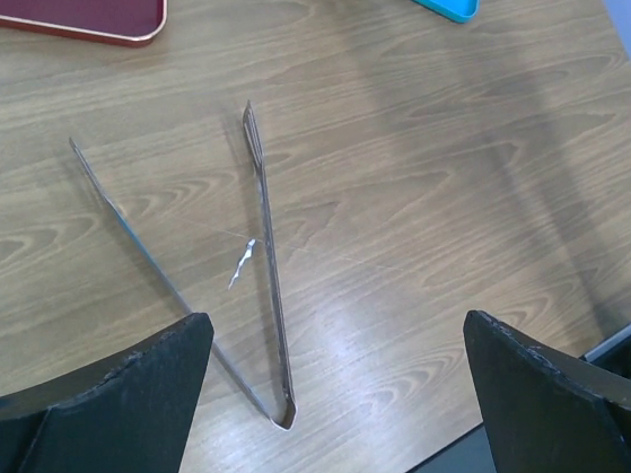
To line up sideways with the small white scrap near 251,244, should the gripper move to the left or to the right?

left

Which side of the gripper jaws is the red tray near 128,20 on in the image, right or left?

left

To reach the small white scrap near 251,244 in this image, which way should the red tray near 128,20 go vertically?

down

